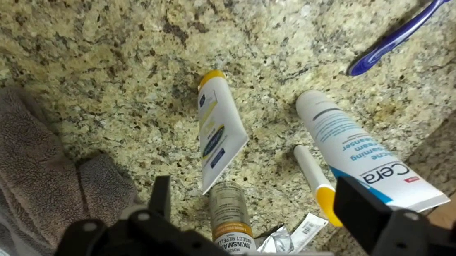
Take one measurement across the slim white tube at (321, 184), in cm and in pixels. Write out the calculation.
True size ~ 2.2 cm
Edge pixels: (311, 190), (329, 181)
Apparent size = sqrt((329 - 311)**2 + (190 - 181)**2) = 20 px
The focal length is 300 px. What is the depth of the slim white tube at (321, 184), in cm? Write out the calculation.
Depth = focal length * true size / apparent size = 300 * 2.2 / 20 = 33.0 cm
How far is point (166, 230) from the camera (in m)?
0.10
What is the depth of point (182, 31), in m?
0.32
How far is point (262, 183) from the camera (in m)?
0.44
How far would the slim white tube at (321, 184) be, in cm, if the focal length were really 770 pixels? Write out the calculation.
Depth = focal length * true size / apparent size = 770 * 2.2 / 20 = 84.7 cm
